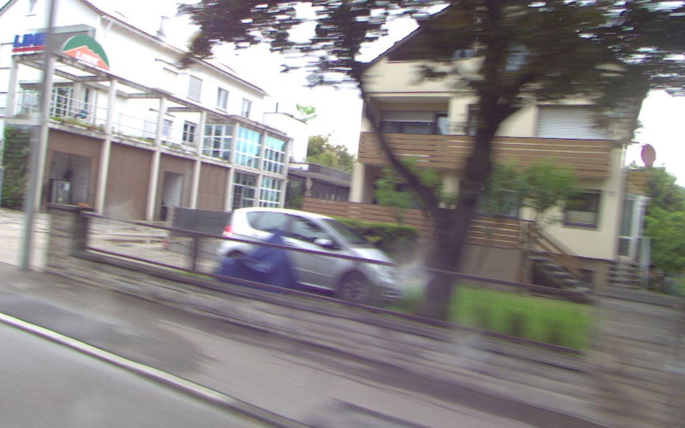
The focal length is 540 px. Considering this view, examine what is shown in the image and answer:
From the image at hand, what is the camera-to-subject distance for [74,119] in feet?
81.4

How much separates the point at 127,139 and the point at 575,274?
20011mm

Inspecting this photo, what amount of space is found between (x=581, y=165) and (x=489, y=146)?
11.6 meters

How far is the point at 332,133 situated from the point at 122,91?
2325 centimetres

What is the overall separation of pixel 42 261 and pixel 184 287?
4413 mm

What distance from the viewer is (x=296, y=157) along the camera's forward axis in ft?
140

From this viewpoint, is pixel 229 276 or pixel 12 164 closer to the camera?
pixel 229 276

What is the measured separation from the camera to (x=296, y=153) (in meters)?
42.6

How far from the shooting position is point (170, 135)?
101 feet

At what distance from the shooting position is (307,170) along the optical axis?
127 feet

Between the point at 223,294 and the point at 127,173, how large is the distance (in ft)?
68.8

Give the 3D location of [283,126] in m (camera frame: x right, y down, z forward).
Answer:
(-4.54, -6.43, 40.40)

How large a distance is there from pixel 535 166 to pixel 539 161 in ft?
2.21

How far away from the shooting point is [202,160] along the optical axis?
1189 inches

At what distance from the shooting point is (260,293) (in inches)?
262

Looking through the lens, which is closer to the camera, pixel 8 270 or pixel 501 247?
pixel 8 270

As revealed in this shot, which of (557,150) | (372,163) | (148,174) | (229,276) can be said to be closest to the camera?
(229,276)

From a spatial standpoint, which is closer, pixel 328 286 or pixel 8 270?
pixel 8 270

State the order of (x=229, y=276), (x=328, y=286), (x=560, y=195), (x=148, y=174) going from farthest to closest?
1. (x=148, y=174)
2. (x=560, y=195)
3. (x=328, y=286)
4. (x=229, y=276)

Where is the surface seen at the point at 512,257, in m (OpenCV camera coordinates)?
(5.30, 1.32, 17.69)

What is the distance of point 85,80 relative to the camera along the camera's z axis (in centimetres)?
2457

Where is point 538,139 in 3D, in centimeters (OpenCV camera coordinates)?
(633, -234, 1834)

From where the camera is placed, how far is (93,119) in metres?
26.1
